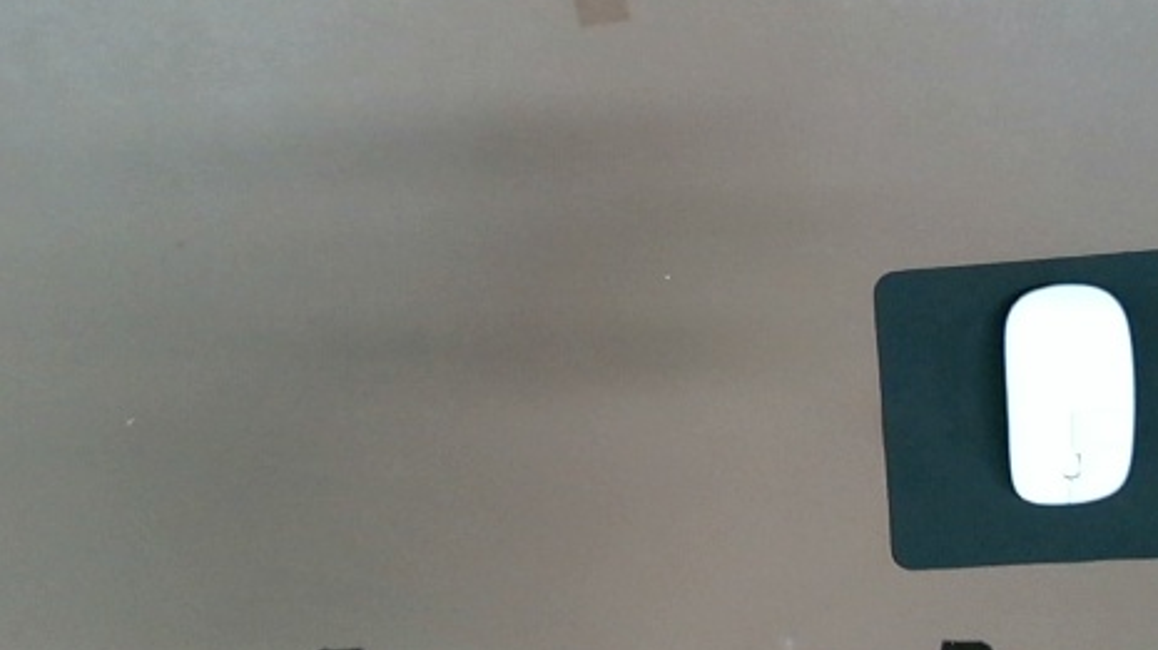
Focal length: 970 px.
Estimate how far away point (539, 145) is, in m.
0.459
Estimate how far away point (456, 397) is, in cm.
50.0
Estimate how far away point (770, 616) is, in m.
0.521
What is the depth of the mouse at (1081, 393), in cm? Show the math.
Physical span ≈ 5.9 cm
Edge pixels: (1008, 396), (1135, 392)
Span in the image = √((1135 − 1008)² + (396 − 392)²) = 127 px
Distance from the camera = focal length × physical span / span in the image = 970 × 5.9 / 127 = 45.1 cm
